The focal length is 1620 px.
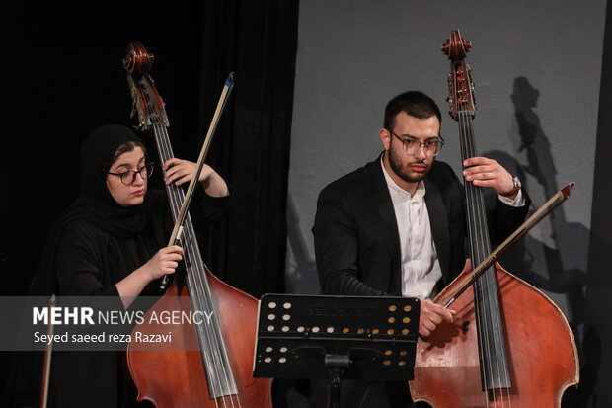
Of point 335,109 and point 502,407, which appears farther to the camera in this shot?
point 335,109

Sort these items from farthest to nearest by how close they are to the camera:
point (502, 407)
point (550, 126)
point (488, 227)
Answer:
point (550, 126), point (488, 227), point (502, 407)

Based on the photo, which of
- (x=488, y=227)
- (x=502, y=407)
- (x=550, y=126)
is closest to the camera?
(x=502, y=407)

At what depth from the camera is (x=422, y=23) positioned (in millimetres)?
6738

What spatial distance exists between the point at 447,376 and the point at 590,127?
2119 mm

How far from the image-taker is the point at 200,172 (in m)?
4.88

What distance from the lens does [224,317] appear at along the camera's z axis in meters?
4.79

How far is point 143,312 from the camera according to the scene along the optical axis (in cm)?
491

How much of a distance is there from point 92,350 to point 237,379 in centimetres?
45

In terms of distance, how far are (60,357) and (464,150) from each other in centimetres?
146

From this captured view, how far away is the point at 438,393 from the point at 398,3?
250 cm

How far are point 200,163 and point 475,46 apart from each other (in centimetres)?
229

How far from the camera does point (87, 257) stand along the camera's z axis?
4824 millimetres

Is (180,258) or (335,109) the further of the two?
(335,109)

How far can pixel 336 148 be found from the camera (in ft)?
22.2

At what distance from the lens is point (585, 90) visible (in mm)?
6559

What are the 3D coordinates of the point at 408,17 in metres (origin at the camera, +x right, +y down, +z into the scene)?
(0.43, -0.78, 6.75)

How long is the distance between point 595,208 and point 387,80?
3.36ft

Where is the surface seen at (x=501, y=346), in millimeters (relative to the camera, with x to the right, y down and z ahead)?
(567, 412, 4684)

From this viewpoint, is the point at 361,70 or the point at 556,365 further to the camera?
the point at 361,70

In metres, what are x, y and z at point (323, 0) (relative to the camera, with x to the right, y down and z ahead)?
(0.07, -0.85, 6.79)

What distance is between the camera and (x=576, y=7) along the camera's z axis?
6613mm

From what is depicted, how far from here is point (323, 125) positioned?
677cm
